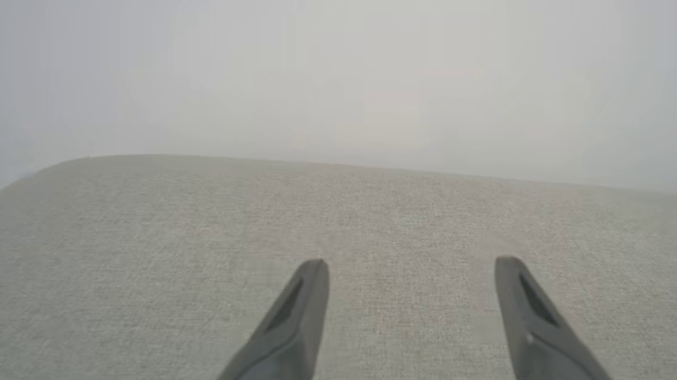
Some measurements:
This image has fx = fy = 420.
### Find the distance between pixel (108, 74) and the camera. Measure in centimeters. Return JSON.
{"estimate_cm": 63.3}

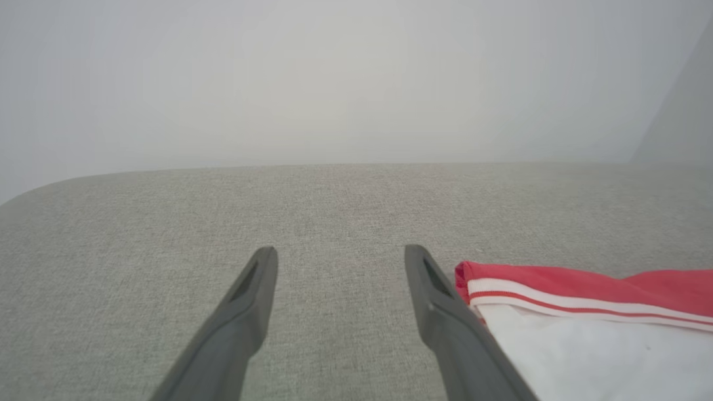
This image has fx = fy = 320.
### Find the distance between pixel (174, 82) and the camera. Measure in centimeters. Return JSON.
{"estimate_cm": 46.1}

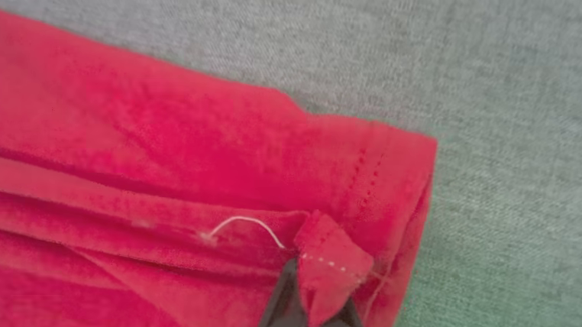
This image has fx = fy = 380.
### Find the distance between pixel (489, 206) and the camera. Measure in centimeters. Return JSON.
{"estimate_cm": 10.3}

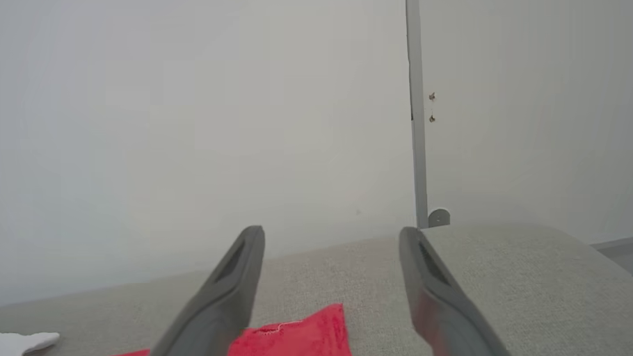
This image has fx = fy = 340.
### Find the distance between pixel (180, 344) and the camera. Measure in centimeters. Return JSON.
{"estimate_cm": 6.7}

